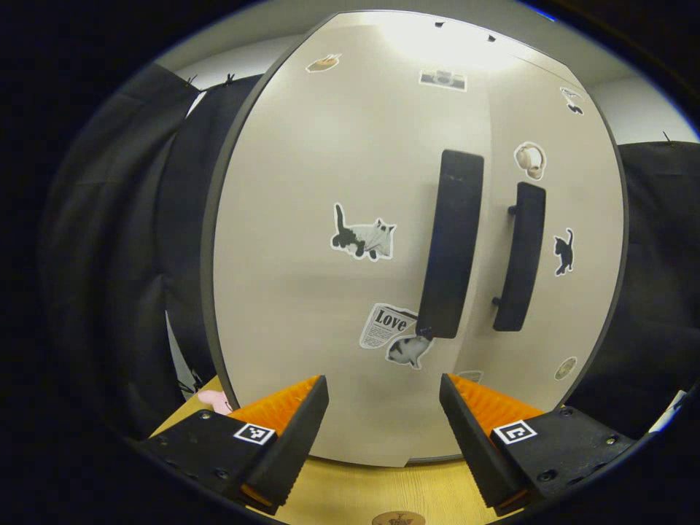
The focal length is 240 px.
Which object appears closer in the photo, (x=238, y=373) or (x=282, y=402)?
(x=282, y=402)

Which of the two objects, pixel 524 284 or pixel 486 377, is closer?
pixel 524 284

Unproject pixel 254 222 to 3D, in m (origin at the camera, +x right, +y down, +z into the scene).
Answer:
(-0.082, -0.038, 0.184)

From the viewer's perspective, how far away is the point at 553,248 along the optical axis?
0.171 metres

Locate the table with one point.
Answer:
[356, 492]

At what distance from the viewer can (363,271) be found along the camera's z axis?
18.3 cm

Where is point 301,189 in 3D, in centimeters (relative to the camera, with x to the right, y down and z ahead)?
(-4.1, -6.6, 17.8)

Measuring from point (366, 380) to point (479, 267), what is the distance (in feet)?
0.528

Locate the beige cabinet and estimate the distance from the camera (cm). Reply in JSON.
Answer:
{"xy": [327, 307], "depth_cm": 18.9}

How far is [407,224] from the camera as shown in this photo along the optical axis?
0.177 meters

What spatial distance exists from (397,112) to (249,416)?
0.264 metres

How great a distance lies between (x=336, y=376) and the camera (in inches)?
7.86

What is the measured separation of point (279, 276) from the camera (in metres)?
0.188

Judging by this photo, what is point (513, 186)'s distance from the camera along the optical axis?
169 millimetres

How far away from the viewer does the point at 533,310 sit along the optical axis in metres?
0.181

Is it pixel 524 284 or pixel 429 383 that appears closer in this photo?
pixel 524 284

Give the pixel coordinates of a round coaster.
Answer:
(398, 518)

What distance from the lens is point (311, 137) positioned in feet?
0.564

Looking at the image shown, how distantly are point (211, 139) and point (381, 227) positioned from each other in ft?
3.028

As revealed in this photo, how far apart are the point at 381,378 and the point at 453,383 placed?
0.100m
